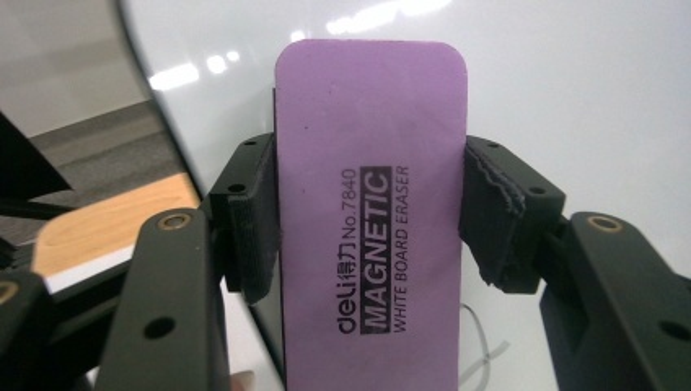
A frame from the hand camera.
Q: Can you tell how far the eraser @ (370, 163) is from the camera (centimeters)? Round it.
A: The camera is 10 centimeters from the eraser @ (370, 163).
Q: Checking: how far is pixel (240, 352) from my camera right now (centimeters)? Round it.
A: 26 centimeters from the camera.
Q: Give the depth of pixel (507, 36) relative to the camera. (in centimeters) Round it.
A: It's about 13 centimeters away.
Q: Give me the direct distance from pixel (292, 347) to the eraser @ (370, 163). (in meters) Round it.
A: approx 0.06 meters
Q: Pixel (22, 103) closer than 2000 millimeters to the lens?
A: yes
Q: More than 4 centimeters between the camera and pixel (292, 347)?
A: yes
